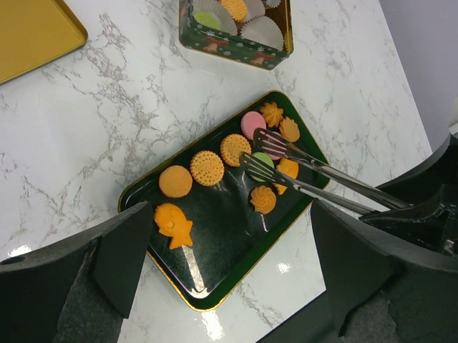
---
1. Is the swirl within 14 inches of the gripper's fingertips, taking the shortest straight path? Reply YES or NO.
YES
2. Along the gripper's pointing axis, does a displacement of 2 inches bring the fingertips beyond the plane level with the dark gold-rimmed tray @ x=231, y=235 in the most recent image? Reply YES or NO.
NO
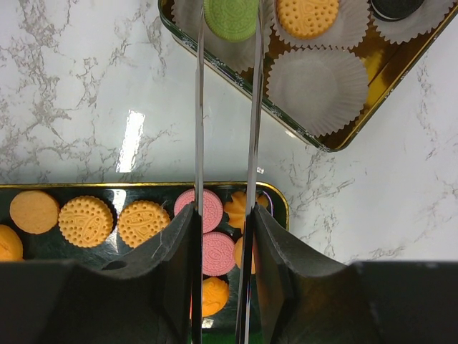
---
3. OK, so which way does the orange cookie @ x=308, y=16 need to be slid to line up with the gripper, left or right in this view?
left
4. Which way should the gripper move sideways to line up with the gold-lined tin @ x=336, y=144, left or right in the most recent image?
right
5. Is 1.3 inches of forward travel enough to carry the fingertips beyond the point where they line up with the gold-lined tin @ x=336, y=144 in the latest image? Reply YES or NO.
NO
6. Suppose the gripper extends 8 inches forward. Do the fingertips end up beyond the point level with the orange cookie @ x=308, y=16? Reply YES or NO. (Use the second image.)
YES
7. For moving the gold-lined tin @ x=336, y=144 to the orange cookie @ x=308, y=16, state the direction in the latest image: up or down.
up
